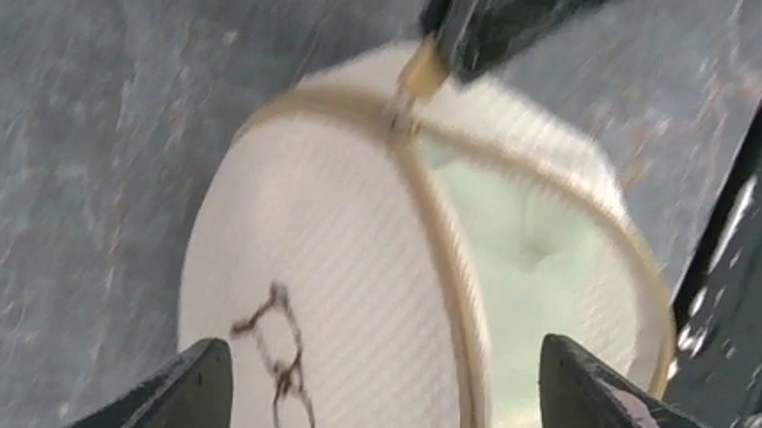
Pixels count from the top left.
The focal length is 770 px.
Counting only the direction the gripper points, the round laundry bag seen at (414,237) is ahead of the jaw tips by 0.032 m.
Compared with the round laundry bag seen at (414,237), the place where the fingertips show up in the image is lower.
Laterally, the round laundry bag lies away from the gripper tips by 0.007 m right.
